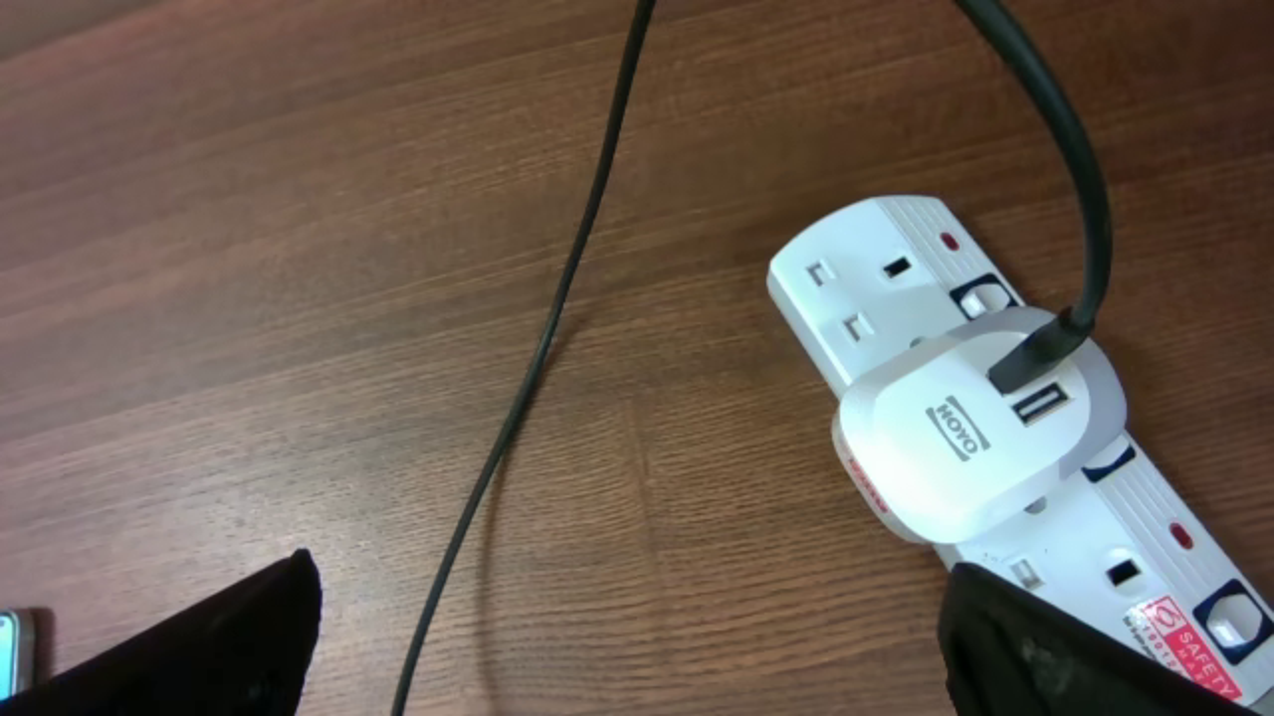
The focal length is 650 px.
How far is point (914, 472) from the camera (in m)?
0.165
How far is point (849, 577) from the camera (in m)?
0.212
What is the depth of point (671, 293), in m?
0.251
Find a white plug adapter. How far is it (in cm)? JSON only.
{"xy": [958, 450], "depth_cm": 16.3}
